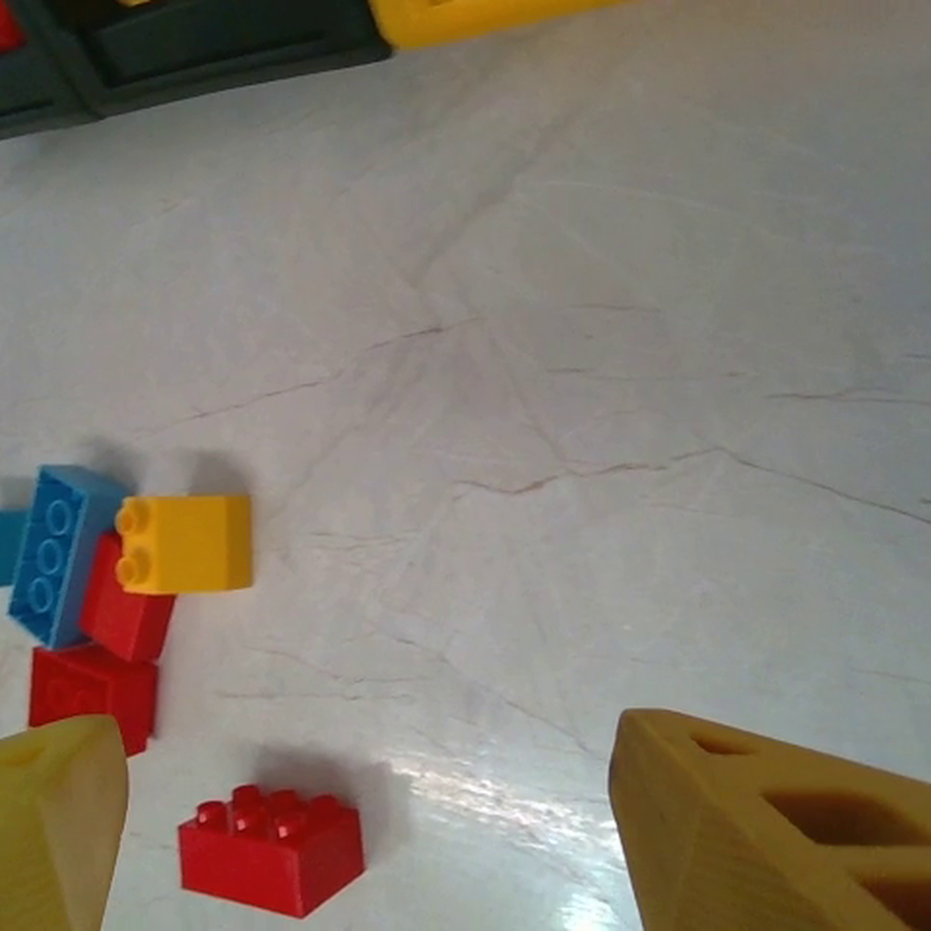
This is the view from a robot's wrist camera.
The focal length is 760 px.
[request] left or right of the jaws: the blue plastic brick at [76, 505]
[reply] Left.
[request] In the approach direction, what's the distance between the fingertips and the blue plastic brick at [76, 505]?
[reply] Roughly 7.1 inches.
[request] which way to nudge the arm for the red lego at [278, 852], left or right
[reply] Left.
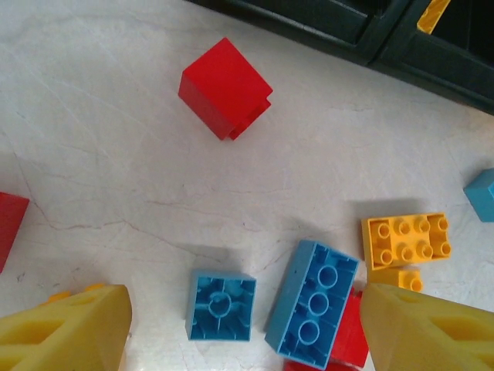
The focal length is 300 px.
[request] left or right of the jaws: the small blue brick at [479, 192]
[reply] Right.
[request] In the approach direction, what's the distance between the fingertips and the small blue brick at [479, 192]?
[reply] Roughly 5.3 inches.
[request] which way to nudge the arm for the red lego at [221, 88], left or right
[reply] Left.
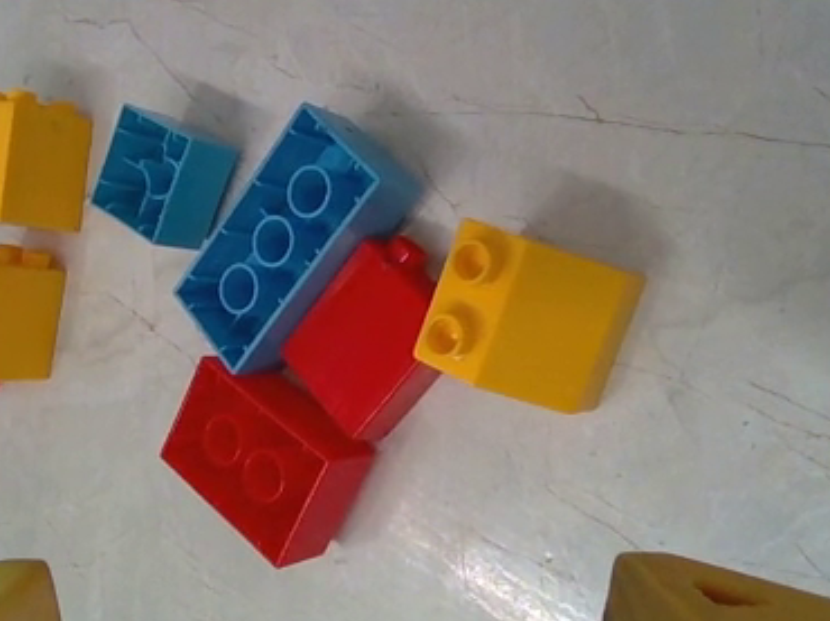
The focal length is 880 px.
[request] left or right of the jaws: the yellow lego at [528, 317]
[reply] Right.
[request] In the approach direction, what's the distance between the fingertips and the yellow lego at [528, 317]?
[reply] Roughly 3.4 inches.
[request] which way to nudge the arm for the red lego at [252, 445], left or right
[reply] Left.
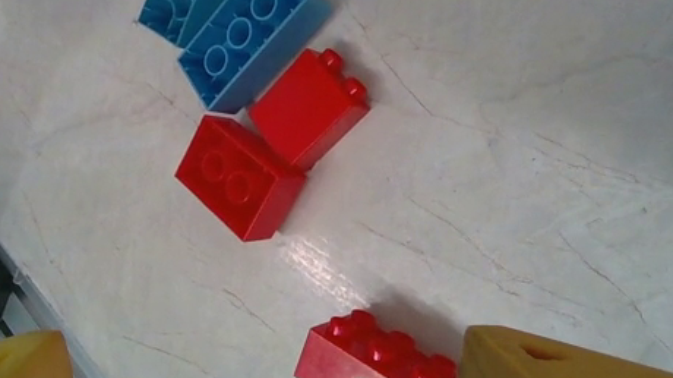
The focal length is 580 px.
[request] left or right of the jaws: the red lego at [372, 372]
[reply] Right.
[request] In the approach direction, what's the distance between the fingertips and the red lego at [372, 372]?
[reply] Roughly 2.6 inches.
